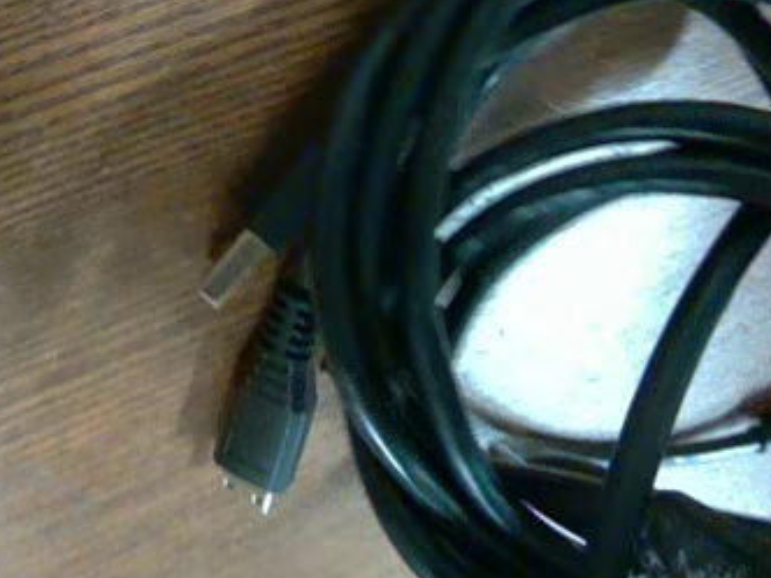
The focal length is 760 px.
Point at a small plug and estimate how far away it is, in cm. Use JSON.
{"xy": [268, 423], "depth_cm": 13.4}
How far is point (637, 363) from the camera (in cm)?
18.2
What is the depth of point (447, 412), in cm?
10.9
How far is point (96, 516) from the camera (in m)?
0.146
